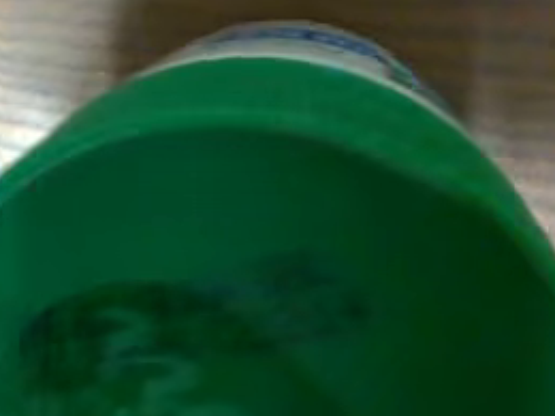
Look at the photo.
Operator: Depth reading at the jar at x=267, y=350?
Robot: 67 mm
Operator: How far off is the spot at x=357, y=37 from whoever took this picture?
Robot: 130 mm
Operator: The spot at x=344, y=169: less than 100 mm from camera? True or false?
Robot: True
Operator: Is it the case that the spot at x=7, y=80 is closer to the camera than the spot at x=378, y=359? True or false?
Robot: False
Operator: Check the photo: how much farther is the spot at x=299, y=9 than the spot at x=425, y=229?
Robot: 67 mm
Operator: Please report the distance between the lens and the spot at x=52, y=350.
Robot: 67 mm
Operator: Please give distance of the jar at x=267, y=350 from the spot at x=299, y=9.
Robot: 83 mm
